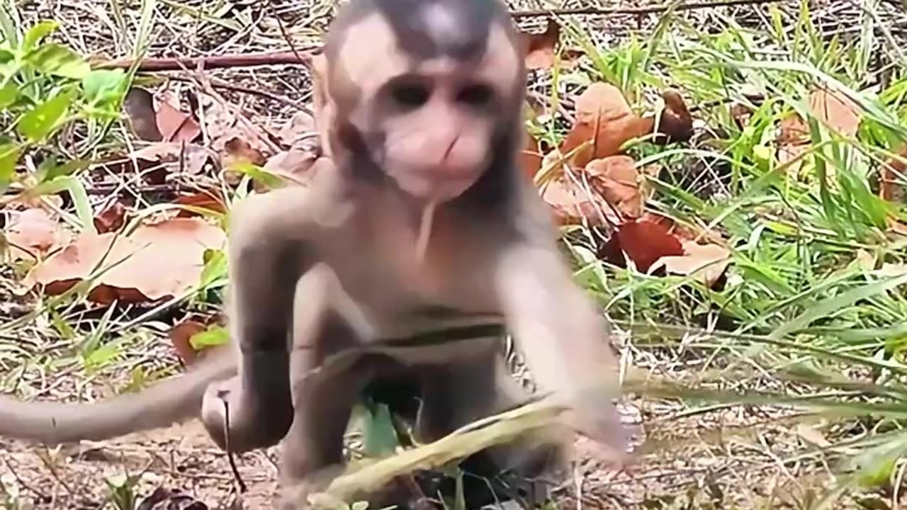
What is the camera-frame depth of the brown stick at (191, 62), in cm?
289.1
